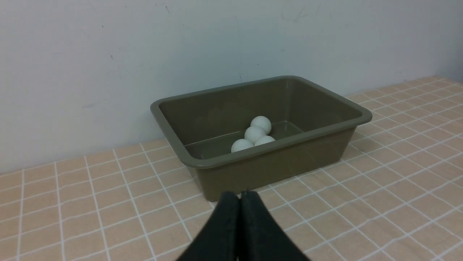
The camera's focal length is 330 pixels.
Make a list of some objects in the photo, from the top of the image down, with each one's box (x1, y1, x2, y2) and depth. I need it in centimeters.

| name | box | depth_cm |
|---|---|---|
| dark olive bin | [150, 76, 372, 201] | 61.0 |
| white ball | [250, 116, 272, 134] | 60.4 |
| white ball | [245, 126, 266, 144] | 56.5 |
| white ball | [254, 136, 275, 146] | 53.7 |
| white ball | [231, 139, 254, 153] | 52.8 |

